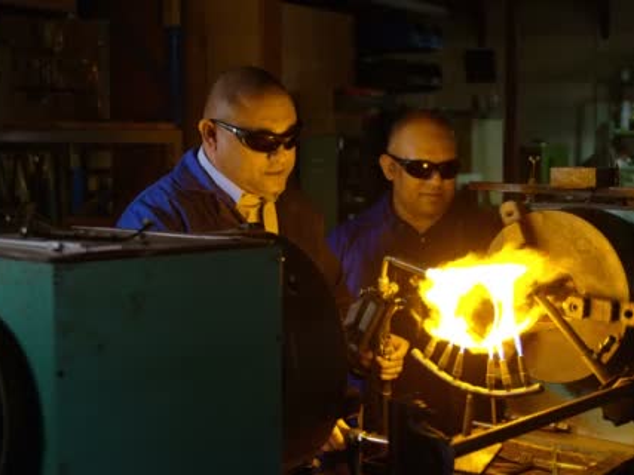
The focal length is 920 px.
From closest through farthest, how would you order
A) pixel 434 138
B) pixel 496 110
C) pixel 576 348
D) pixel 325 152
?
pixel 576 348 < pixel 434 138 < pixel 325 152 < pixel 496 110

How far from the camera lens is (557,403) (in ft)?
6.32

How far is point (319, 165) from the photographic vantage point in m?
5.35

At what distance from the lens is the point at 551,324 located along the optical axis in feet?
5.95

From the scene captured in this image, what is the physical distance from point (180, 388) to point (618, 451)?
1.05m

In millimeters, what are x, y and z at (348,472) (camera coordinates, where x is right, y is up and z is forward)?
(52, -390, 1528)

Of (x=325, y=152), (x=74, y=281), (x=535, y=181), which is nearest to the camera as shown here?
(x=74, y=281)

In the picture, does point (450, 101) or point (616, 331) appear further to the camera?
point (450, 101)

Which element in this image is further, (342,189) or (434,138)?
(342,189)

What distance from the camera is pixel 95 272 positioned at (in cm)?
97

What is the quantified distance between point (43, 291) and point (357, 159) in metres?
4.83

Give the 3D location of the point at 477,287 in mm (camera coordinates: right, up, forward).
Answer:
(287, -89, 1645)

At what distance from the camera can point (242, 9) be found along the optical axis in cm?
362

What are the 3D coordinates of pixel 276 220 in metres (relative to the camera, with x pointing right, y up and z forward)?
(-0.11, 0.04, 2.43)

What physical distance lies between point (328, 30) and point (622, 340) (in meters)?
3.78

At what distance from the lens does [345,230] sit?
2878 millimetres

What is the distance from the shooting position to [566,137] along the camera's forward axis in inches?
386

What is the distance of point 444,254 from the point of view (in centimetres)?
266

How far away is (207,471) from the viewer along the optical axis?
3.63ft

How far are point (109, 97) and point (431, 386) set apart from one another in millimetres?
1727

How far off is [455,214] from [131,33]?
1.53 meters

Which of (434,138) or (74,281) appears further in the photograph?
(434,138)

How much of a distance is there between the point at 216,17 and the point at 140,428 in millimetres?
2851
